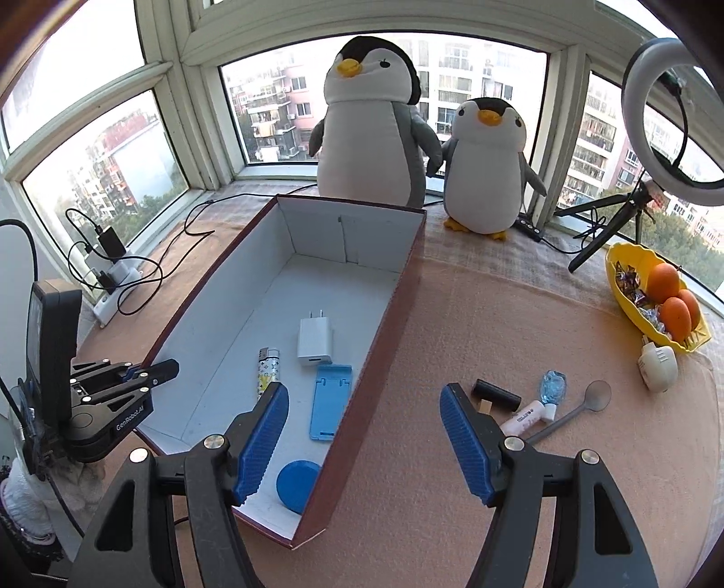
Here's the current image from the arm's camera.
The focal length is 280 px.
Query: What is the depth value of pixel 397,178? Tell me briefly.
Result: Around 36.9 centimetres.
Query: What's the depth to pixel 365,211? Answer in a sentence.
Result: Pixel 365,211 sits about 29.7 centimetres away.
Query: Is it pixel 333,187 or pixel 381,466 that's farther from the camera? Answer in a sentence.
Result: Pixel 333,187 is more distant.
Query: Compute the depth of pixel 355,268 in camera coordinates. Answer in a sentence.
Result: That's 37.1 centimetres.
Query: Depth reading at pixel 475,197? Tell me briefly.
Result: Approximately 35.2 centimetres.
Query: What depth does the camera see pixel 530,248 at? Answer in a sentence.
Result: I'd estimate 38.2 centimetres.
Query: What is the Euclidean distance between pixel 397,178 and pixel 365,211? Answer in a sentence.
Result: The distance is about 11.8 centimetres.
